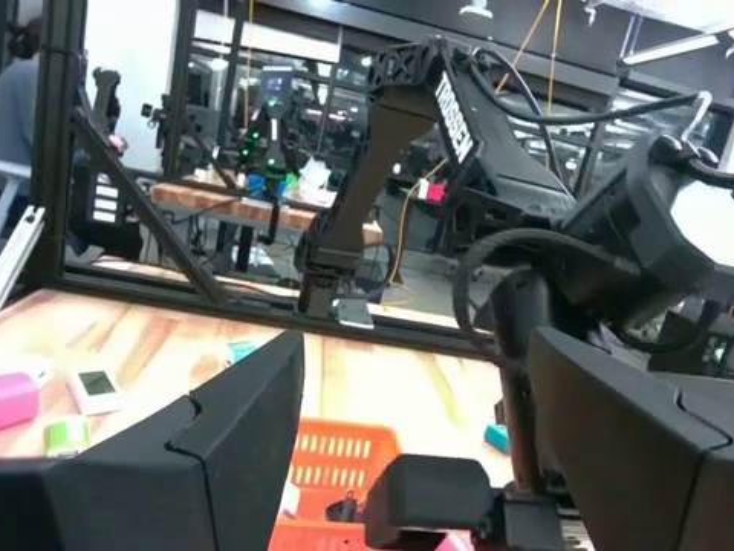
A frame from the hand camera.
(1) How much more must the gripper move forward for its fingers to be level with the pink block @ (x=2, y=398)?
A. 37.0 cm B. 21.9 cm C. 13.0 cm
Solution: B
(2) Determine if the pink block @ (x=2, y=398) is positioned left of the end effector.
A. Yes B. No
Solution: A
